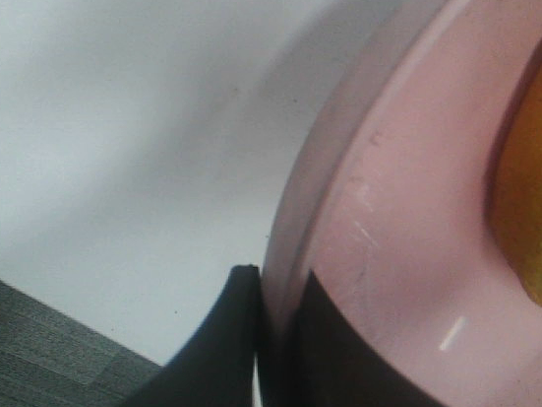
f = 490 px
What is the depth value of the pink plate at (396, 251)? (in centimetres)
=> Its depth is about 12.5 centimetres.
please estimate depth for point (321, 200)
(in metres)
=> The camera is 0.083 metres from point (321, 200).
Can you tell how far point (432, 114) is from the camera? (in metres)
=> Depth: 0.113 metres.
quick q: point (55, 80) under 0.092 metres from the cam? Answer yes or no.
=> no
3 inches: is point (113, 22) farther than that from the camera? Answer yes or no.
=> yes
